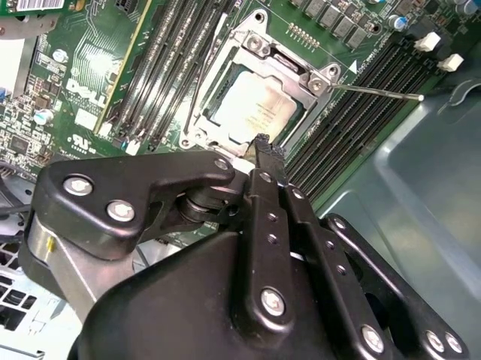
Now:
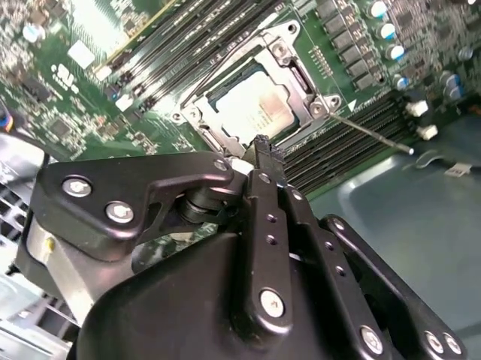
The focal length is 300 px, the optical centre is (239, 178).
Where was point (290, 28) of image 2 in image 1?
[258, 18]
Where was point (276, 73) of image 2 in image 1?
[260, 67]
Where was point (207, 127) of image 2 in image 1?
[216, 143]
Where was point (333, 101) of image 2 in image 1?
[331, 71]
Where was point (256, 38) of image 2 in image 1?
[228, 41]
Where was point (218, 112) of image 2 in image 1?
[220, 125]
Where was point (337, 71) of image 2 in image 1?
[323, 39]
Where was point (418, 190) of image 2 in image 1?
[460, 131]
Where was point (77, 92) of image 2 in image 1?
[94, 152]
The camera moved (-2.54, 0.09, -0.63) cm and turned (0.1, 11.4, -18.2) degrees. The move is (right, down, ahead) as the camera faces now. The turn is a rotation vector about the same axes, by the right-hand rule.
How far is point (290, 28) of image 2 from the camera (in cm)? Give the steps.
Match in image 1: (258, 18)
Lens distortion: small
Corrected for the turn = (258, 18) rotated by (-0.1, -11.4, 18.2) degrees = (248, 25)
Shift in x = 248 - 290 = -42 px
Pixels from centre = 248 - 239 = 9 px
Depth = (focal length * move right - pixels from centre * move ahead) / shift = (300 * (-2.54) - 9 * (-0.63)) / (-42) = (-762 - (-5.67)) / (-42) = -756.33 / (-42) = 18.0 cm
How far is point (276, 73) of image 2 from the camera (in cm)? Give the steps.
Match in image 1: (260, 67)
Lens distortion: small
Corrected for the turn = (260, 67) rotated by (-0.1, -11.4, 18.2) degrees = (235, 71)
Shift in x = 235 - 276 = -41 px
Pixels from centre = 235 - 239 = -4 px
Depth = (focal length * move right - pixels from centre * move ahead) / shift = (300 * (-2.54) - (-4) * (-0.63)) / (-41) = (-762 - 2.52) / (-41) = -764.52 / (-41) = 18.6 cm
